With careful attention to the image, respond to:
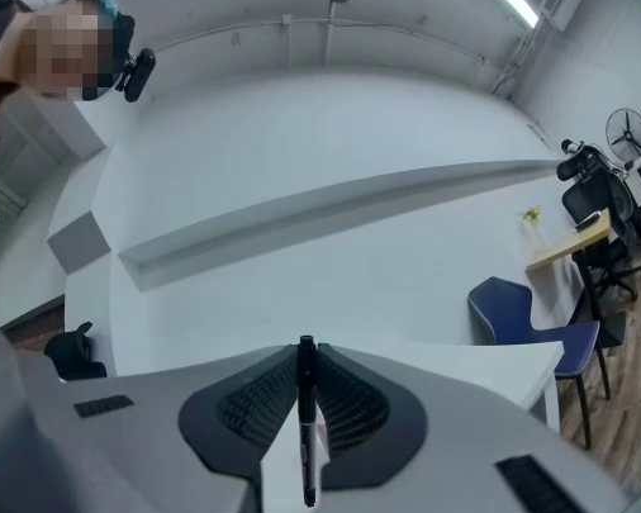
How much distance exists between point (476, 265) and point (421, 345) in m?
0.686

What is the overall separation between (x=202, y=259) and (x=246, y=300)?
30.7cm

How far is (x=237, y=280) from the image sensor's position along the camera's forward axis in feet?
2.618

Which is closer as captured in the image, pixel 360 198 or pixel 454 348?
pixel 454 348

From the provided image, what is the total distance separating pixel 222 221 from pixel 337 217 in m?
0.554

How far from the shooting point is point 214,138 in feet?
2.966

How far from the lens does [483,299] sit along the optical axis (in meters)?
0.811

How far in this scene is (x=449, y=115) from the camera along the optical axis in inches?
51.41

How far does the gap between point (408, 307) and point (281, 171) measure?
85.6 centimetres

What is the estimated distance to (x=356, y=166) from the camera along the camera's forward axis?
2.910 feet

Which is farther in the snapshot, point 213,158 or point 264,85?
point 264,85

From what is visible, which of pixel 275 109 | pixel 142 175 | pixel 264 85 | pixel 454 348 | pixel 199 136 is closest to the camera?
pixel 454 348

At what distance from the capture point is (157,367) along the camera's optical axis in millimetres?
611

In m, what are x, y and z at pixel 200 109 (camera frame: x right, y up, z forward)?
(-0.877, 1.089, 1.046)

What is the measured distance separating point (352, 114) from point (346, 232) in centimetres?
84.1

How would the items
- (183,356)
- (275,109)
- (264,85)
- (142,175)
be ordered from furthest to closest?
1. (264,85)
2. (275,109)
3. (142,175)
4. (183,356)

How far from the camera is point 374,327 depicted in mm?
779

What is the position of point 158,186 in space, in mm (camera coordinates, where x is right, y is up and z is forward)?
(-815, 351, 751)

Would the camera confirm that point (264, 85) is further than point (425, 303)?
Yes

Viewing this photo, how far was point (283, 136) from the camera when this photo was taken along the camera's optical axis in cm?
93.8

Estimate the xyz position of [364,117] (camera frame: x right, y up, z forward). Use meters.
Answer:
(0.299, 0.924, 1.087)

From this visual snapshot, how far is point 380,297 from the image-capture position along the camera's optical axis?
83.0cm

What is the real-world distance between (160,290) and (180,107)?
146.7cm
